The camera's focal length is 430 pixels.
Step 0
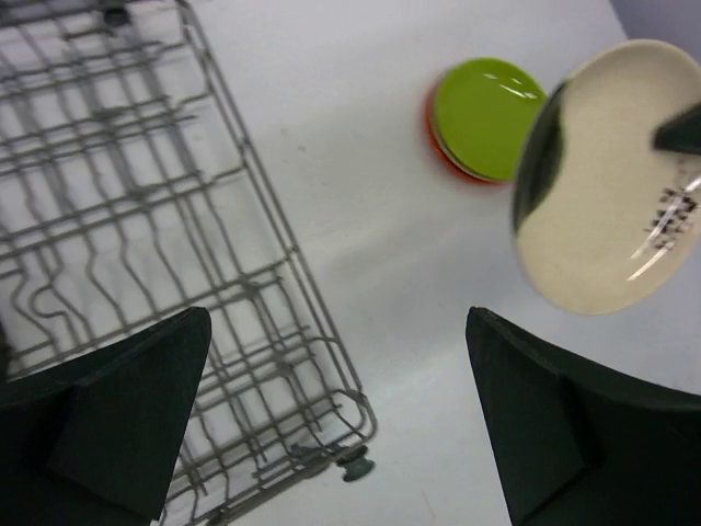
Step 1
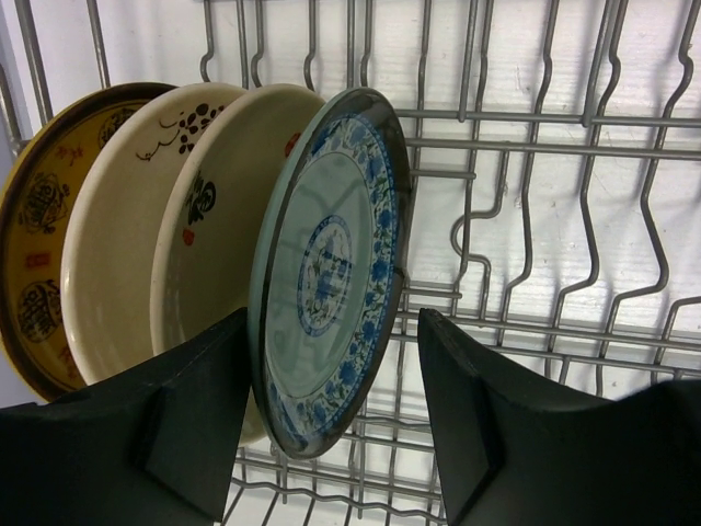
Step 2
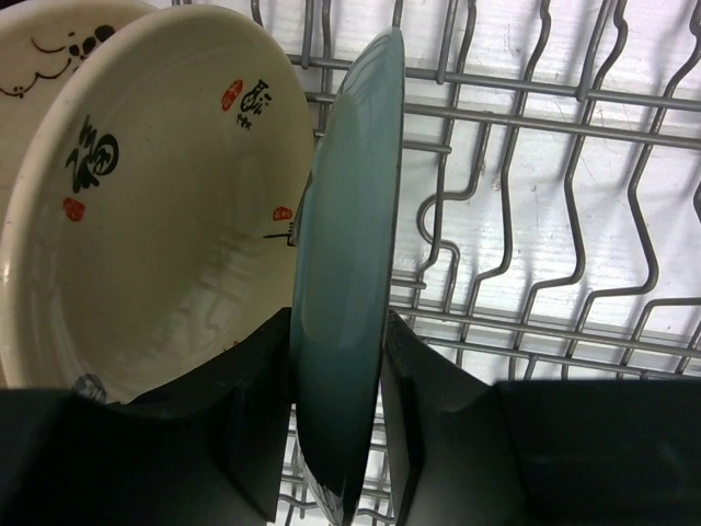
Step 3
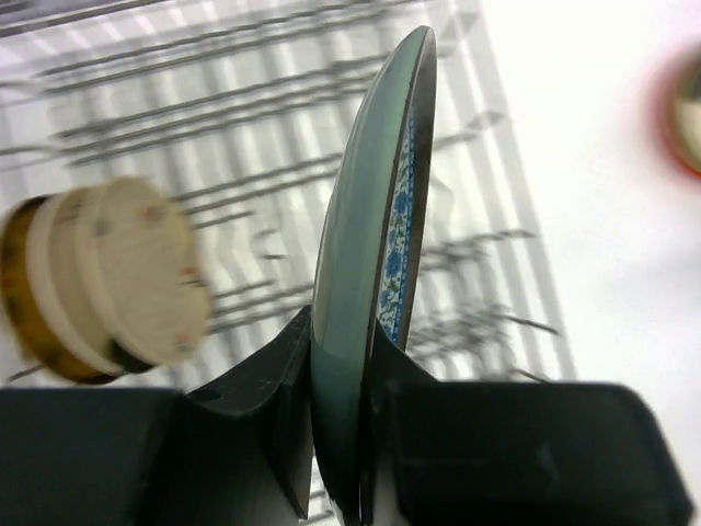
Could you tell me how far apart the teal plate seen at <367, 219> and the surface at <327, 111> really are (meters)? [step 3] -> 0.356 m.
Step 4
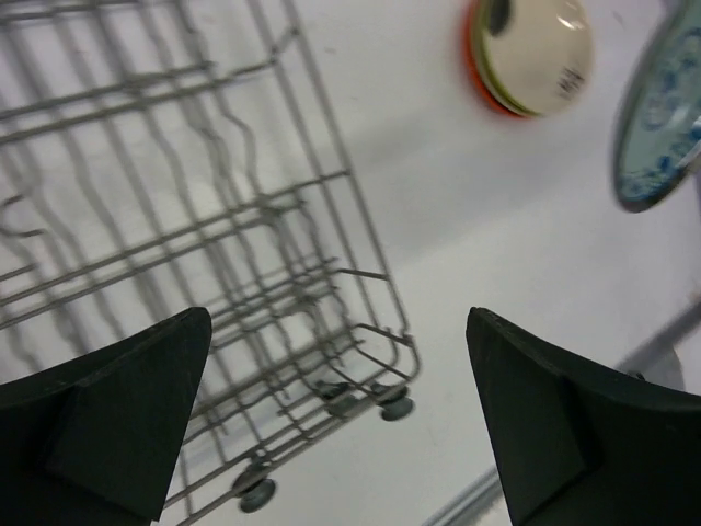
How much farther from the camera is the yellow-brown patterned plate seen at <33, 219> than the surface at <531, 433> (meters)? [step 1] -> 0.092 m.
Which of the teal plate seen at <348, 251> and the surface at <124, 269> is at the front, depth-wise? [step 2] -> The teal plate seen at <348, 251>.
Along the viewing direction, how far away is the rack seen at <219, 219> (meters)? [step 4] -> 0.351 m.
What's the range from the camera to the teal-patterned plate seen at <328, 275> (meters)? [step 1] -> 0.187 m.
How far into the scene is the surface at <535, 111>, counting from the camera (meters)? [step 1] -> 0.208 m.
